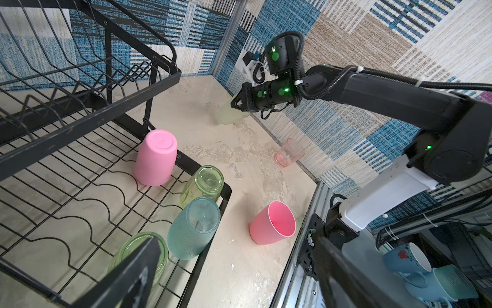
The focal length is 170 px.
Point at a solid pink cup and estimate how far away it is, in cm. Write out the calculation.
Position in the image: (272, 227)
Endpoints: (254, 241), (291, 211)
Span in pixels = √((291 − 254)² + (241 − 211)²) = 48 px
Physical span ≈ 11.7 cm
Distance from the camera = focal length × physical span / span in pixels = 170 × 11.7 / 48 = 41.4 cm
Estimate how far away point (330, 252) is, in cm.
8.0
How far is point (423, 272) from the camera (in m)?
0.557
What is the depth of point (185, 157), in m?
0.425
